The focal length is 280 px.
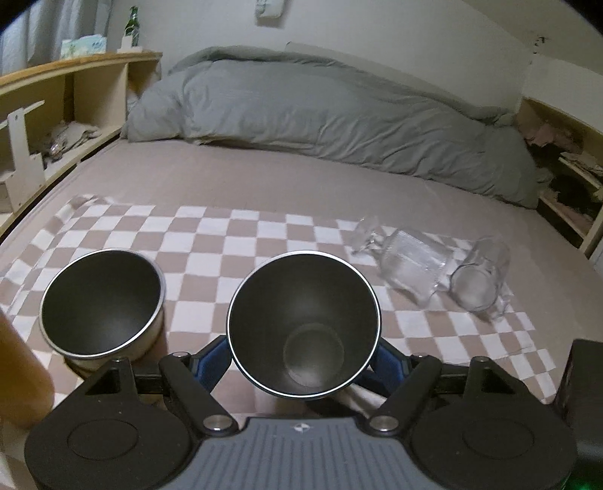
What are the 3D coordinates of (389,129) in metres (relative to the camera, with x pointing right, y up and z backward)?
(0.332, 0.547, -0.916)

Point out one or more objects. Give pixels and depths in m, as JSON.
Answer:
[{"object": "checkered blanket", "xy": [234, 234], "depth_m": 0.361}, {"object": "tall cup", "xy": [303, 325], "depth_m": 0.169}, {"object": "gray duvet", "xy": [323, 112], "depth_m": 0.843}]

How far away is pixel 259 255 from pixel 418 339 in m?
0.211

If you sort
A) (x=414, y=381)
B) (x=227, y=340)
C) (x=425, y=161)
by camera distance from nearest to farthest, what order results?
1. (x=414, y=381)
2. (x=227, y=340)
3. (x=425, y=161)

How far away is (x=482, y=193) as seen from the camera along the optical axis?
101.7 centimetres

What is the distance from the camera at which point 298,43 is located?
0.923 metres

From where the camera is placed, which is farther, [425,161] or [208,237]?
[425,161]

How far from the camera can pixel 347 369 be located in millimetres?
144

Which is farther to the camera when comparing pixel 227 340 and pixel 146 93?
pixel 146 93

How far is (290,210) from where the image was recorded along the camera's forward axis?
59.8 cm

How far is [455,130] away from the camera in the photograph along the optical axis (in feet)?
3.275

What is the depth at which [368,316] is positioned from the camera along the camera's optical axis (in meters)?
0.138

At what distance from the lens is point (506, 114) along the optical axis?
1092mm

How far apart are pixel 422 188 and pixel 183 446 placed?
3.344ft

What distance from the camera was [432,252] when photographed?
301 millimetres

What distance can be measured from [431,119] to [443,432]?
1274 millimetres

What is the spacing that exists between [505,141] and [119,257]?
1668mm

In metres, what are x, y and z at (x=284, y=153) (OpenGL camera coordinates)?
(-0.052, 0.402, -0.875)
